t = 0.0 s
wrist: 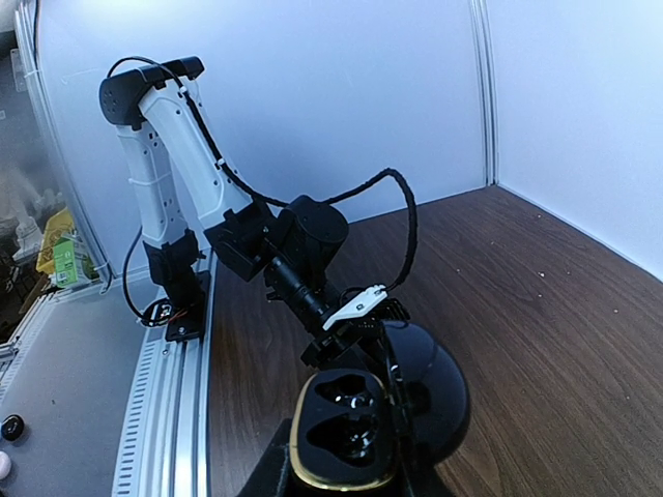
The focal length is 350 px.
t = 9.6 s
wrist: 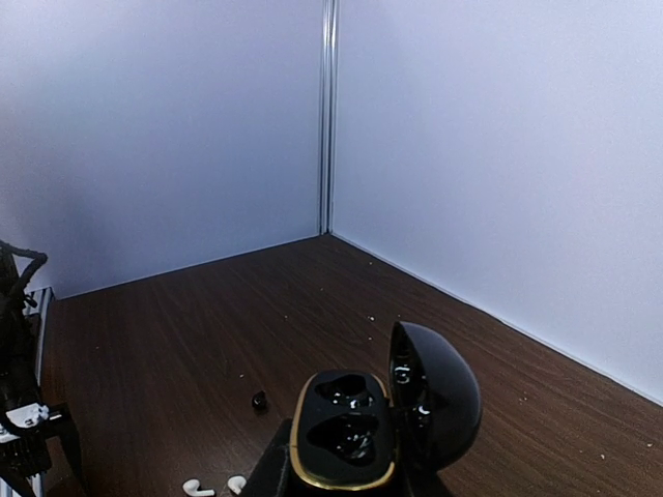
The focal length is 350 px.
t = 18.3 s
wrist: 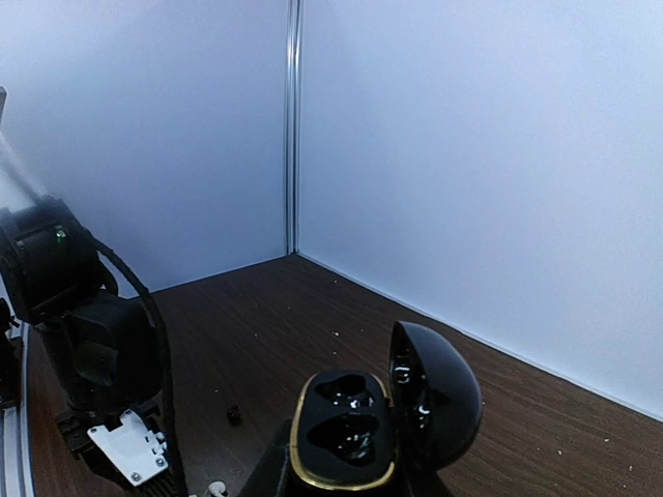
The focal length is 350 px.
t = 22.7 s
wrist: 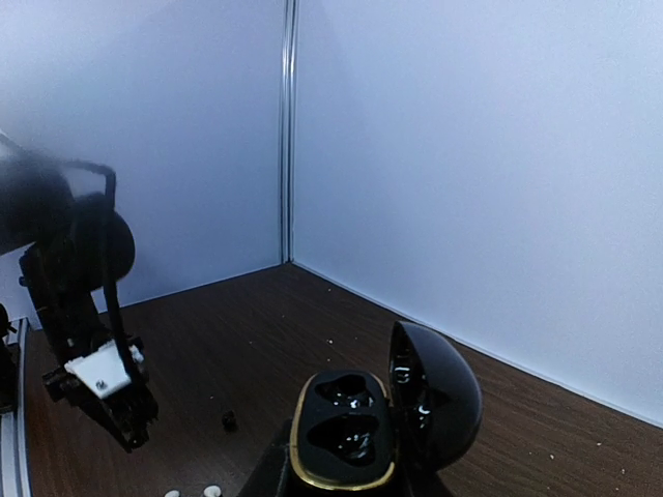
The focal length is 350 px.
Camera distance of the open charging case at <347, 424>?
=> 7.8 cm
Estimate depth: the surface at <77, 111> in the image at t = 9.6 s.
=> 51.7 cm
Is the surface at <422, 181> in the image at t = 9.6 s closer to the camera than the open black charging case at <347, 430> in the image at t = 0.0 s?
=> no
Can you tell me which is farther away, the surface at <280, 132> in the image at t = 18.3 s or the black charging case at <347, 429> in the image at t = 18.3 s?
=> the surface at <280, 132> in the image at t = 18.3 s
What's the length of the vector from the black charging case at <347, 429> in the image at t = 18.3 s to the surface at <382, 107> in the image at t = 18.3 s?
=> 70.4 cm
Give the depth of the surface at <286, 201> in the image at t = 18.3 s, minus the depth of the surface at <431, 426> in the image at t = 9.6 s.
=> 91.0 cm
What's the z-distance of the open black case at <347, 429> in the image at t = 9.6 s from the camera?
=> 7.6 cm
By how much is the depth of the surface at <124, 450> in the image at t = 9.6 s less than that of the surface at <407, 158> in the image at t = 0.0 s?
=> 51.7 cm
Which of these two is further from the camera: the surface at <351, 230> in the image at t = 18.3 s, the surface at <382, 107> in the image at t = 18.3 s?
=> the surface at <351, 230> in the image at t = 18.3 s
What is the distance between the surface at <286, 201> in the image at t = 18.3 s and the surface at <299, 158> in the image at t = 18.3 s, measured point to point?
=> 13.0 cm
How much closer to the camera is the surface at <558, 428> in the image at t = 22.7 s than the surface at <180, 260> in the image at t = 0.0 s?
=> 13.8 cm
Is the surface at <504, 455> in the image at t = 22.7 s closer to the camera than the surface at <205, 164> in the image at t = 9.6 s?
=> yes
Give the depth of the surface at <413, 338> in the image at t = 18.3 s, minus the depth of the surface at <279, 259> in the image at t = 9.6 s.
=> -69.1 cm
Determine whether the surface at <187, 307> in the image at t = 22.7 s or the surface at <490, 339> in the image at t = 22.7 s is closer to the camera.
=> the surface at <490, 339> in the image at t = 22.7 s
